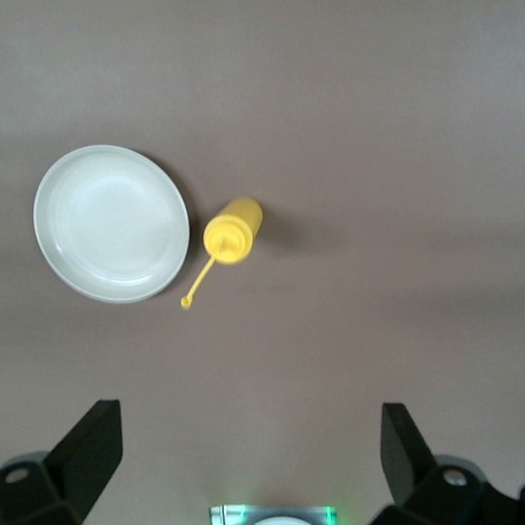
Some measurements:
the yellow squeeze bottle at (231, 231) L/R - left
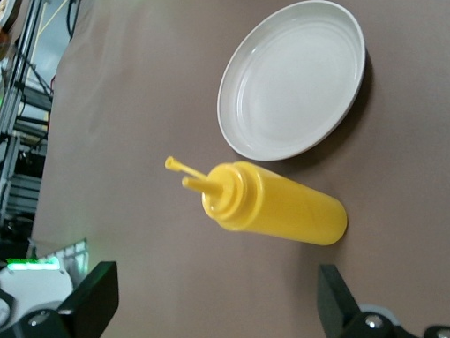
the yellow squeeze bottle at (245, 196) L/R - right
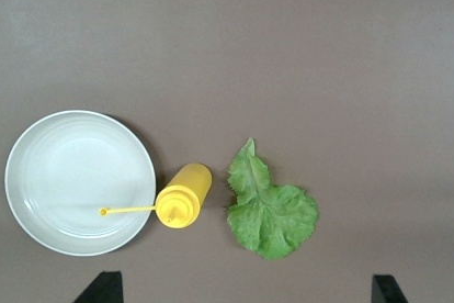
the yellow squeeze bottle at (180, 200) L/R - left
